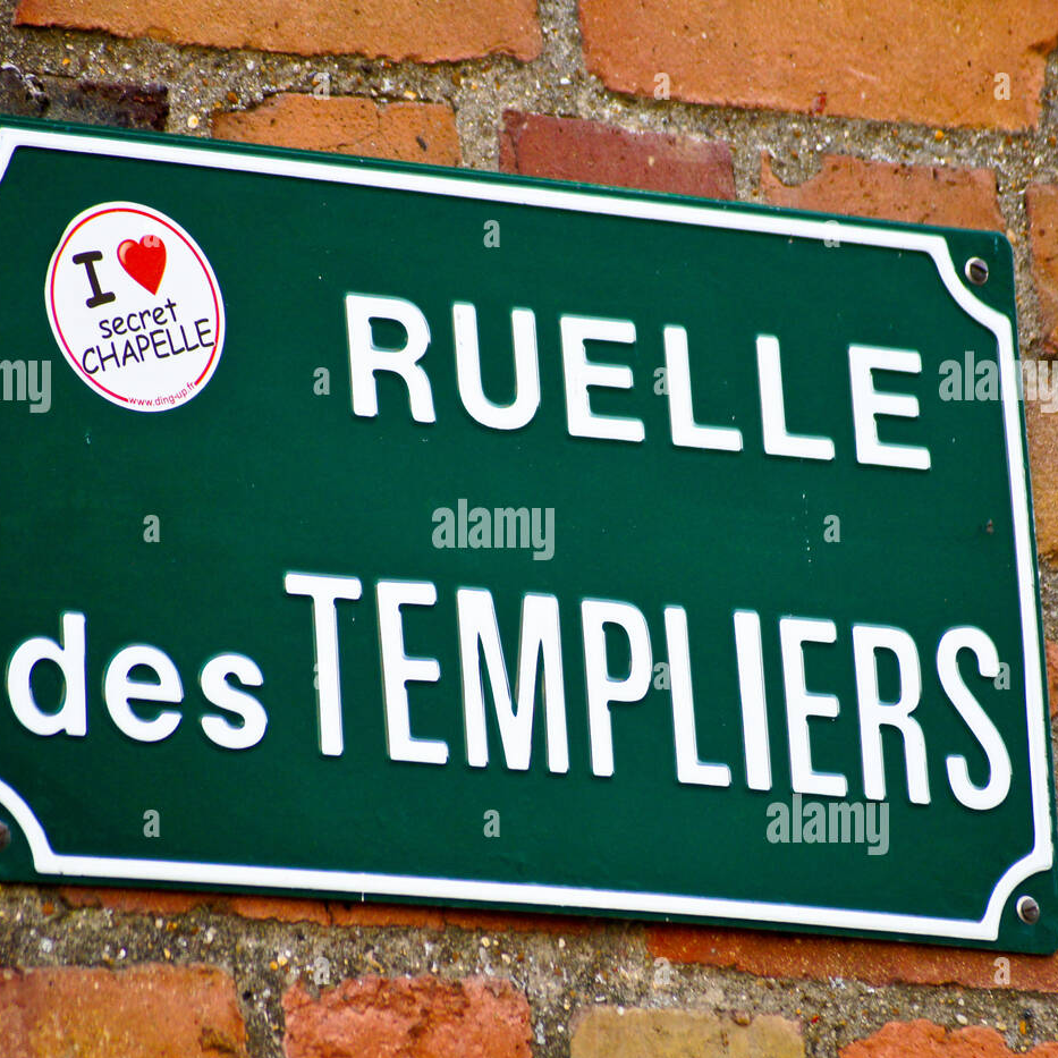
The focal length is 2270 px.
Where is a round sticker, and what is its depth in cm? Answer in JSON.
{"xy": [135, 307], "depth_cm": 93.7}
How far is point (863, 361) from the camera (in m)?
1.011
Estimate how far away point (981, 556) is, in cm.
100.6
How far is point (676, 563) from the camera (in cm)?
97.1
